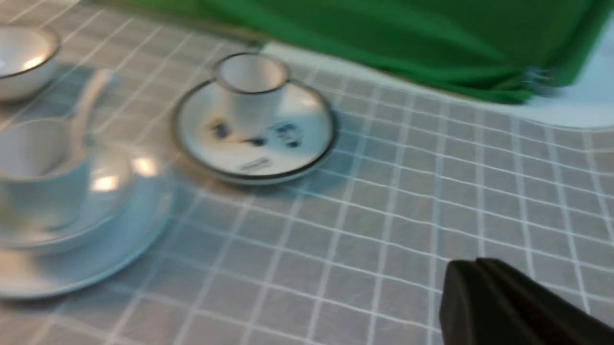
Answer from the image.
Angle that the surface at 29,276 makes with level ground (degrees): 12
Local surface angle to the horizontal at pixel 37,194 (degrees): 87
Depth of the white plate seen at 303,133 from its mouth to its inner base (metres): 0.017
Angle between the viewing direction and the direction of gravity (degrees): 44
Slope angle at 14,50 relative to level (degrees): 37
